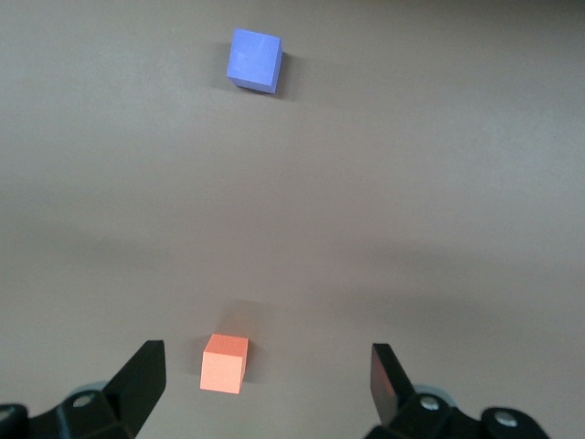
width of the orange block seen at <226, 363>?
(A) 0.064 metres (B) 0.129 metres
A

I want to know how far the orange block seen at <226, 363> is from the purple block seen at <254, 59>.
(A) 0.277 metres (B) 0.430 metres
B

Of the orange block seen at <226, 363> and the purple block seen at <254, 59>, which lies nearer to the camera?
(A) the orange block (B) the purple block
B

